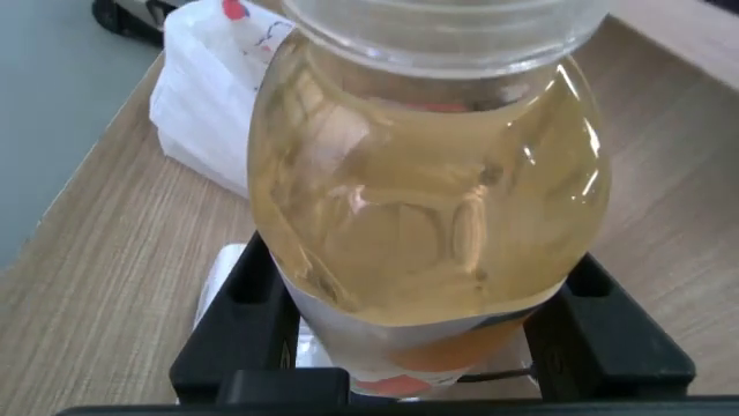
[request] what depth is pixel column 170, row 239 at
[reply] That's 264 millimetres.
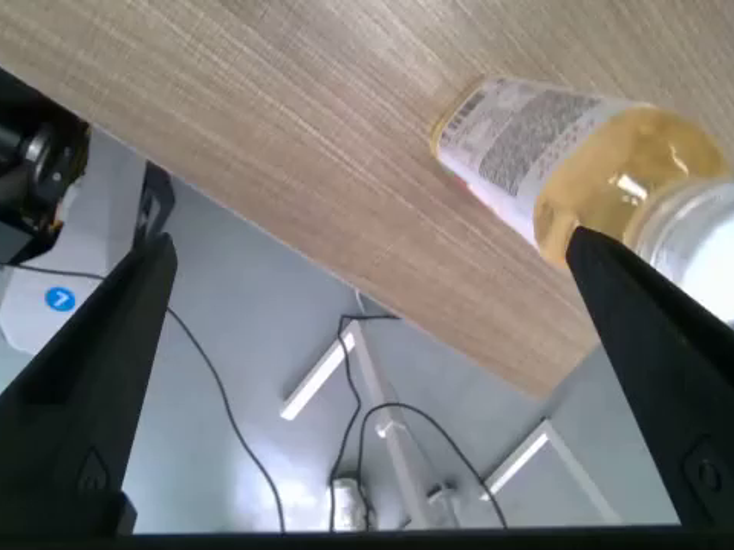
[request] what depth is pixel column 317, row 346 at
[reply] That's 1255 millimetres.
